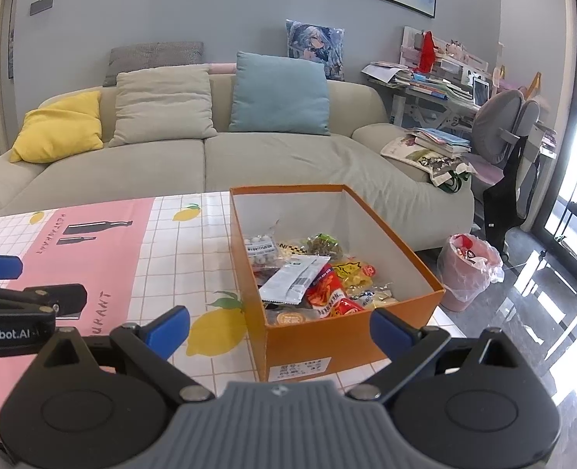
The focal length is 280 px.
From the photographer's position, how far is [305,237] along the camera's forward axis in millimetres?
574

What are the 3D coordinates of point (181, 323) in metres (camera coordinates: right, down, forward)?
(-0.046, 0.038, 0.114)

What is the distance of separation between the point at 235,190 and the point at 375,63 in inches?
58.58

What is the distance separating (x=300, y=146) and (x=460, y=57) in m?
1.386

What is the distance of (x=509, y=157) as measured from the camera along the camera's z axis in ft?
3.240

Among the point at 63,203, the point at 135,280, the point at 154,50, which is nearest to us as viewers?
the point at 135,280

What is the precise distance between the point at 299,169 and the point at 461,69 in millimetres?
1446

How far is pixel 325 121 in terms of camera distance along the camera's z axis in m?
1.249

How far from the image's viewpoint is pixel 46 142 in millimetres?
823

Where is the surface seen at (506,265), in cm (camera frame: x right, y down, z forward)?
(124.9, 17.0, 130.8)

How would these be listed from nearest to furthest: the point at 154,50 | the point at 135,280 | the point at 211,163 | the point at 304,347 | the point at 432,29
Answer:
the point at 304,347, the point at 135,280, the point at 211,163, the point at 154,50, the point at 432,29

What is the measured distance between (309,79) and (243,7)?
23.14 inches

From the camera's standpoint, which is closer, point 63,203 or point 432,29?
point 63,203

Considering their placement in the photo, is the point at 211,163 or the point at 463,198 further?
the point at 463,198

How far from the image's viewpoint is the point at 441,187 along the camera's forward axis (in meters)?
0.979

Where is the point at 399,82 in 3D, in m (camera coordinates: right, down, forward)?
(0.599, -0.812, 1.321)

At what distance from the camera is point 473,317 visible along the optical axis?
3.290ft

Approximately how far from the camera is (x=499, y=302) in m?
1.174

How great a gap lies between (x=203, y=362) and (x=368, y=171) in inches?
32.05

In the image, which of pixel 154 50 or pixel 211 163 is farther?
pixel 154 50

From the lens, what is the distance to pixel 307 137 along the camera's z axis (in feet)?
3.785

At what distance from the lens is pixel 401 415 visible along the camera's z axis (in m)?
0.047

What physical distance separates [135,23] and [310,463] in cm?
174.8
